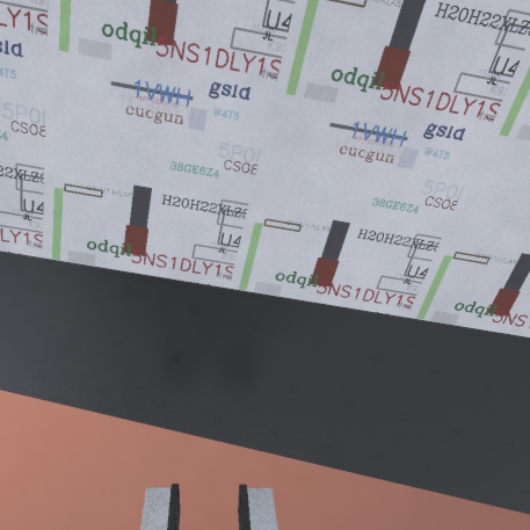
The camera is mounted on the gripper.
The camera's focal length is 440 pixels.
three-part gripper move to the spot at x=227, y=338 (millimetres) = right by 5, then up by 35, then forward by 26
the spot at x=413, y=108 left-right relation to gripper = right
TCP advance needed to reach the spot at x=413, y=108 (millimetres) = 25
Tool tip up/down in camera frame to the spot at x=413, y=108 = up
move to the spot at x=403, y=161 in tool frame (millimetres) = right by 47, then up by 88, then forward by 25
